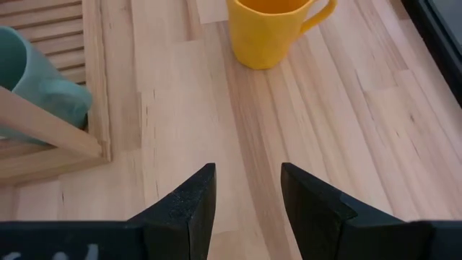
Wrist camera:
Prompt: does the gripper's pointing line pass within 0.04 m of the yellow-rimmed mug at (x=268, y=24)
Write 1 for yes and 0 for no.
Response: 0

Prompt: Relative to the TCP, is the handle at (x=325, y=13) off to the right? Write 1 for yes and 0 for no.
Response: 1

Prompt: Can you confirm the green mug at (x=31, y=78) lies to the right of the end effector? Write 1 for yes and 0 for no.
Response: 0

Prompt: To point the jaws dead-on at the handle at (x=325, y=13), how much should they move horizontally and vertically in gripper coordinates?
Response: Right 0.096 m, up 0.088 m.

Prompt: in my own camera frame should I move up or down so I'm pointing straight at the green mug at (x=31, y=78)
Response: Up.

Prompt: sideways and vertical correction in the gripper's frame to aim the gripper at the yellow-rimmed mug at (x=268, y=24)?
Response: Right 0.027 m, up 0.073 m.

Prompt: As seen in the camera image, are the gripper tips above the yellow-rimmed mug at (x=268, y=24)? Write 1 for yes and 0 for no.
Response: 0.

